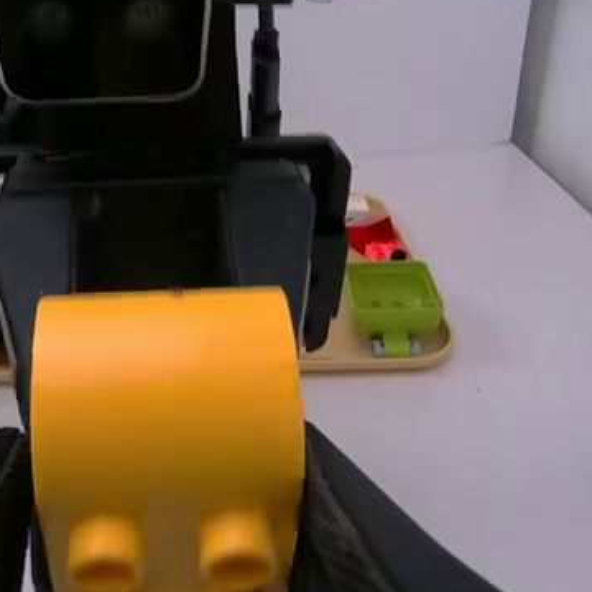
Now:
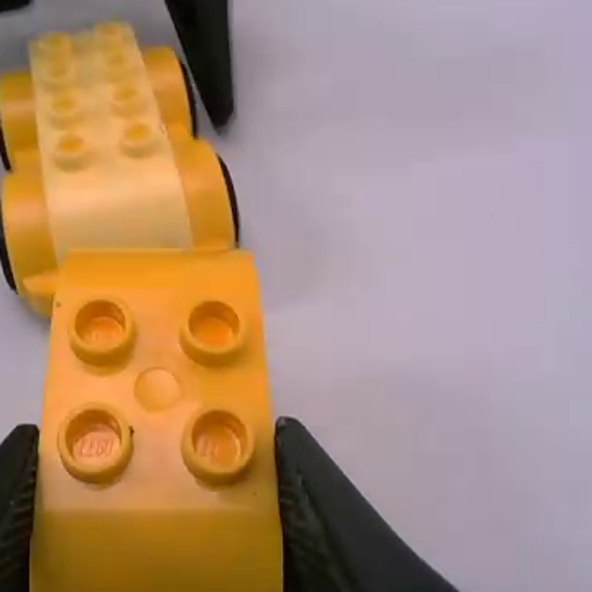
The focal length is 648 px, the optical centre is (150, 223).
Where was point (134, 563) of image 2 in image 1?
out of view
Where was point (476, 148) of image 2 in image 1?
out of view
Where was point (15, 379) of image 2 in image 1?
out of view
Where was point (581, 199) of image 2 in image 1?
out of view
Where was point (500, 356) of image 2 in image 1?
out of view
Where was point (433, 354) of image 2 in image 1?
out of view
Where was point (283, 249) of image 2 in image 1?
out of view
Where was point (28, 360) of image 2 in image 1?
out of view
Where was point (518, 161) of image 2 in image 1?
out of view
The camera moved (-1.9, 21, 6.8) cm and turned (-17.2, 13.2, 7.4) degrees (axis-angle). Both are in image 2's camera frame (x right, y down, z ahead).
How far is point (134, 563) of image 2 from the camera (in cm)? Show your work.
Match in image 1: out of view, so can't triangulate
Depth by eye ≈ 8.0 cm
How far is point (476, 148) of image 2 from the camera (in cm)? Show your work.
Match in image 1: out of view, so can't triangulate
Depth by eye ≈ 20.6 cm
